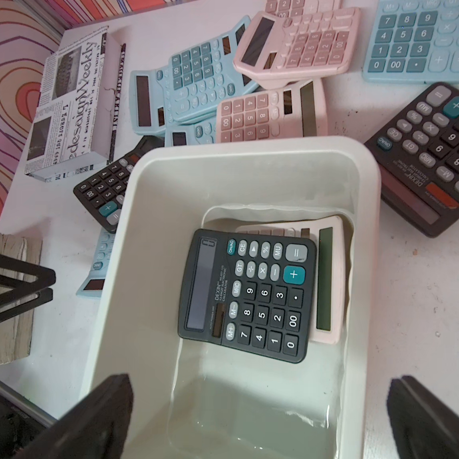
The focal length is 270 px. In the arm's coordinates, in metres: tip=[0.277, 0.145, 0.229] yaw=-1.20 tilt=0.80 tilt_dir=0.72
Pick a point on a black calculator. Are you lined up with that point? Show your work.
Black calculator: pixel (250, 275)
Where the gripper would land if lowered vertically: (329, 346)
Offset right in the image ≈ -0.079 m
Offset up in the image ≈ 0.067 m
Image right, in the arm's axes = (cos(yaw), sin(yaw)) = (cos(-1.20), sin(-1.20)) = (0.362, -0.932)
Image up, in the arm's axes = (-sin(yaw), cos(yaw)) = (0.932, 0.362)
Move = offset right · image right + offset up · image up = -0.079 · (0.362, -0.932) + 0.067 · (0.932, 0.362) = (0.034, 0.098) m
Target = tip + move = (0.277, 0.145) + (0.034, 0.098) = (0.311, 0.243) m
Distance to move = √(0.034² + 0.098²) = 0.104 m
Lined up (within 0.02 m)? 0.104 ≥ 0.02, so no
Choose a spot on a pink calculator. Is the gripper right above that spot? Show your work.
Pink calculator: pixel (300, 47)
Where the gripper would land if lowered vertically: (329, 346)
Offset right in the image ≈ -0.013 m
Offset up in the image ≈ 0.332 m
Image right, in the arm's axes = (cos(yaw), sin(yaw)) = (cos(-1.20), sin(-1.20)) = (0.362, -0.932)
Image up, in the arm's axes = (-sin(yaw), cos(yaw)) = (0.932, 0.362)
Move = offset right · image right + offset up · image up = -0.013 · (0.362, -0.932) + 0.332 · (0.932, 0.362) = (0.305, 0.132) m
Target = tip + move = (0.277, 0.145) + (0.305, 0.132) = (0.582, 0.277) m
Distance to move = √(0.305² + 0.132²) = 0.332 m
Lined up (within 0.02 m)? 0.332 ≥ 0.02, so no
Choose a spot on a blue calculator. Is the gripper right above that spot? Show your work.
Blue calculator: pixel (428, 35)
Where the gripper would land if lowered vertically: (329, 346)
Offset right in the image ≈ 0.131 m
Offset up in the image ≈ 0.319 m
Image right, in the arm's axes = (cos(yaw), sin(yaw)) = (cos(-1.20), sin(-1.20)) = (0.362, -0.932)
Image up, in the arm's axes = (-sin(yaw), cos(yaw)) = (0.932, 0.362)
Move = offset right · image right + offset up · image up = 0.131 · (0.362, -0.932) + 0.319 · (0.932, 0.362) = (0.345, -0.007) m
Target = tip + move = (0.277, 0.145) + (0.345, -0.007) = (0.622, 0.138) m
Distance to move = √(0.345² + (-0.007)²) = 0.345 m
Lined up (within 0.02 m)? 0.345 ≥ 0.02, so no
